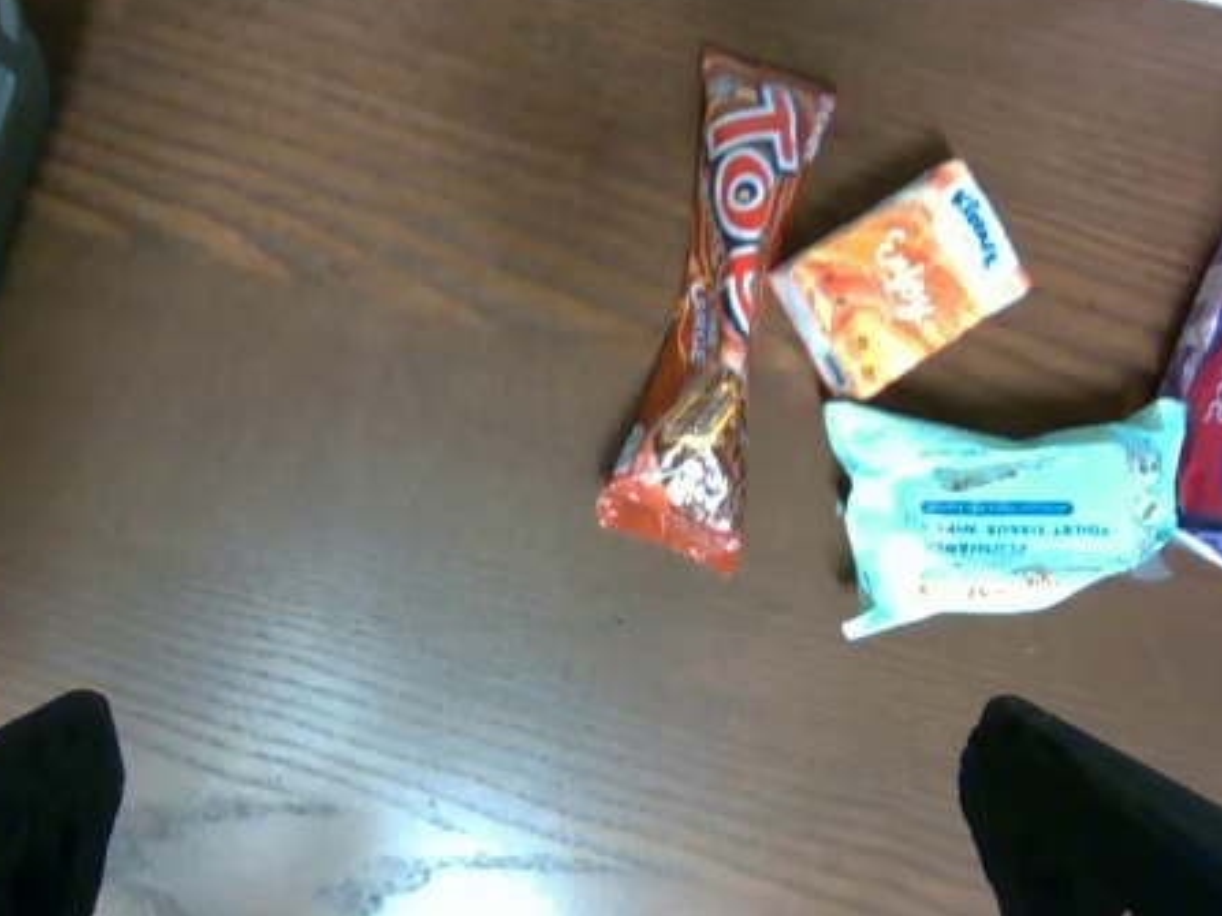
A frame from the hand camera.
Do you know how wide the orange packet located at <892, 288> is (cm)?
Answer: 5.2 cm
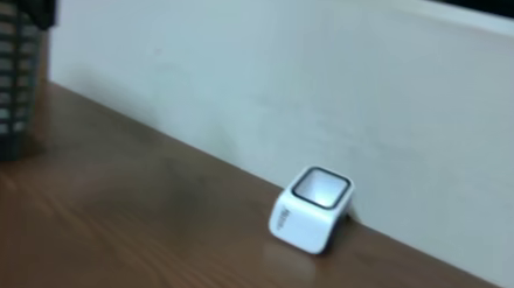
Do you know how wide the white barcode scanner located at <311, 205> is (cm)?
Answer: 9.0 cm
